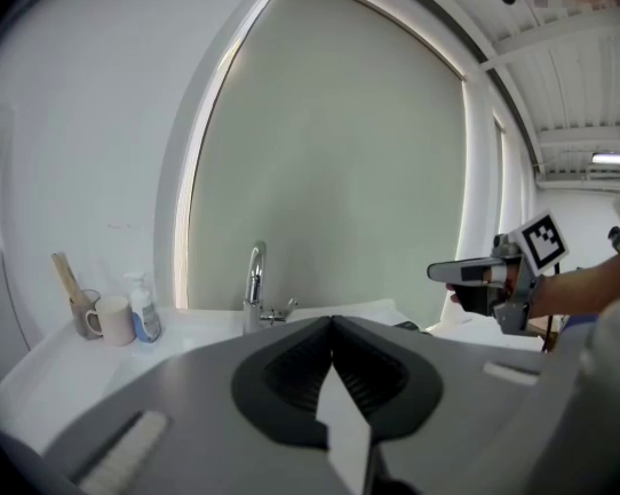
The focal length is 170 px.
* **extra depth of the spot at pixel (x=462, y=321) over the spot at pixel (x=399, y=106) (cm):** 29.6
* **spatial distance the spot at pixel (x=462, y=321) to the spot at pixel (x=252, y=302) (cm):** 138.4
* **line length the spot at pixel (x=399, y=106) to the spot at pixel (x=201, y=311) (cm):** 112.8
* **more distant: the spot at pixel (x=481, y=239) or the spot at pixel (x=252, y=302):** spot at pixel (x=481, y=239)
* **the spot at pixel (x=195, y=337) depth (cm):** 35.0
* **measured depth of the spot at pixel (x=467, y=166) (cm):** 87.4
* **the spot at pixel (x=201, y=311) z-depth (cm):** 39.0
